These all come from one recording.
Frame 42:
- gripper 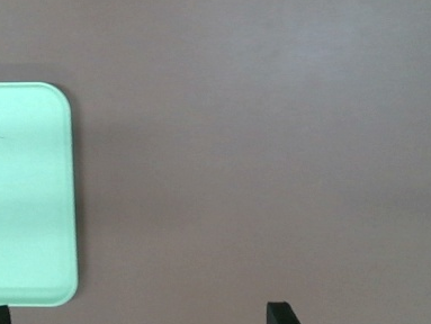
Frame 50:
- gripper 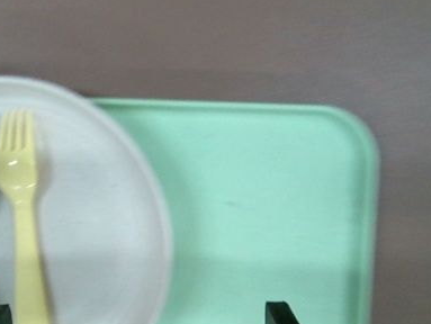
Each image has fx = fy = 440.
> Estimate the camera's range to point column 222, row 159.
Point column 222, row 159 is at a depth of 27.4 centimetres.
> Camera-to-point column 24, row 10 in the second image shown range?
The distance between the lens and point column 24, row 10 in the second image shown is 26.5 centimetres.
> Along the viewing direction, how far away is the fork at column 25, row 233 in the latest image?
The scene depth at the fork at column 25, row 233 in the latest image is 26.4 centimetres.
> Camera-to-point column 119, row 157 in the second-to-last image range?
The z-distance from the camera to point column 119, row 157 in the second-to-last image is 49.0 centimetres.
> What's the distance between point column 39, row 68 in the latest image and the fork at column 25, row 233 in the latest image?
The estimated distance from the fork at column 25, row 233 in the latest image to point column 39, row 68 in the latest image is 10.6 centimetres.
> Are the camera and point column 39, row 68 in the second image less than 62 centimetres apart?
Yes.
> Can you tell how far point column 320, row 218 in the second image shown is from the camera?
The scene depth at point column 320, row 218 in the second image shown is 27.9 centimetres.
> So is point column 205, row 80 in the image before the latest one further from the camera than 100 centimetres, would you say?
No.
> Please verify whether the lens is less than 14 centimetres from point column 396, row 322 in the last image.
No.
